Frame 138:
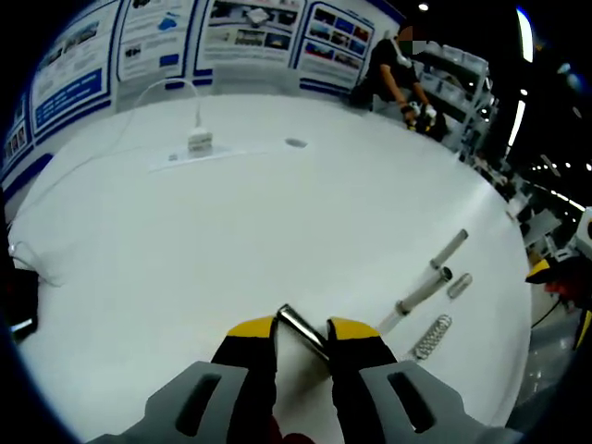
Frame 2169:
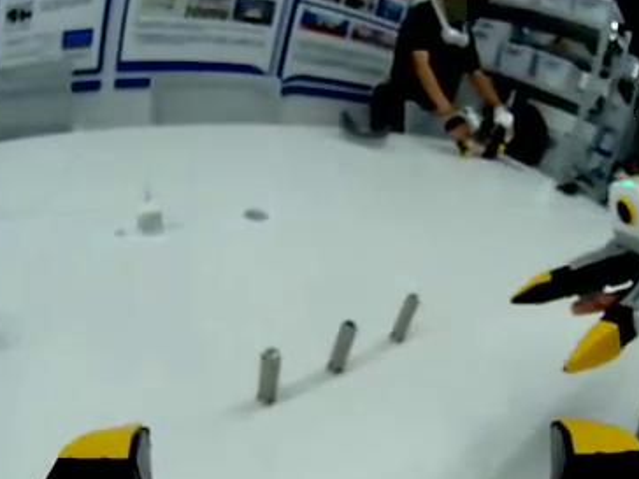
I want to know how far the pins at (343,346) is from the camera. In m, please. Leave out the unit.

0.314

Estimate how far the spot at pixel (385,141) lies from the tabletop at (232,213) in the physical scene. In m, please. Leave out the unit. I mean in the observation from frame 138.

0.534

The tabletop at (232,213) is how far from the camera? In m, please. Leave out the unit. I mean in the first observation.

0.183

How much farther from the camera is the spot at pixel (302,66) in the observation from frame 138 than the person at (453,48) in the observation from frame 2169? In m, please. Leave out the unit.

0.210

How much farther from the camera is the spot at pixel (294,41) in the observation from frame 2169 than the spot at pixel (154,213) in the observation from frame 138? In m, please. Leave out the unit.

1.968

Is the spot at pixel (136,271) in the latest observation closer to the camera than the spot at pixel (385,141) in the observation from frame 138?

yes

